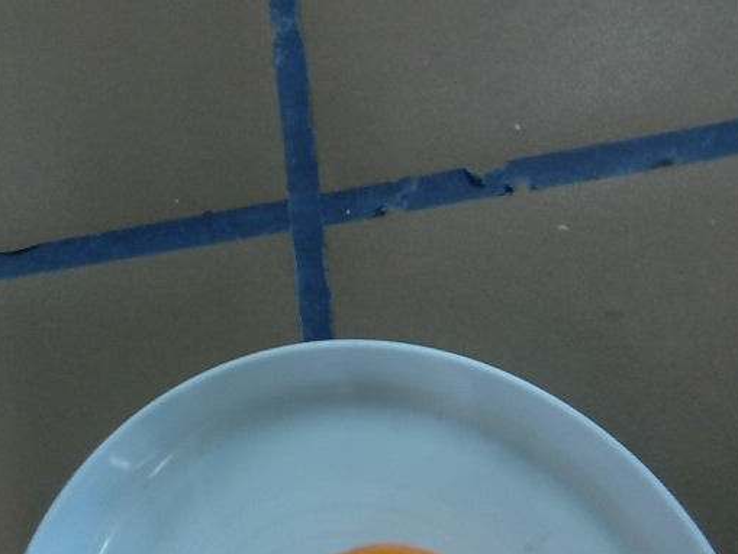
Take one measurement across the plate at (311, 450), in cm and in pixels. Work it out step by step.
Actual span ≈ 16.0 cm
Edges: (45, 518), (689, 518)
Span in the image = 689 - 45 = 644 px
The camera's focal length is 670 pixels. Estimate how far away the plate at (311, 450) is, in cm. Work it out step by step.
Distance = focal length * actual span / span in the image = 670 * 16.0 / 644 = 16.6 cm
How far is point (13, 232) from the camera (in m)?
0.22
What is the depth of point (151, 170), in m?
0.21
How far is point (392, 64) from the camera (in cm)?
19.9
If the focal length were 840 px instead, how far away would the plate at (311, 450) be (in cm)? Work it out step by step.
Distance = focal length * actual span / span in the image = 840 * 16.0 / 644 = 20.9 cm
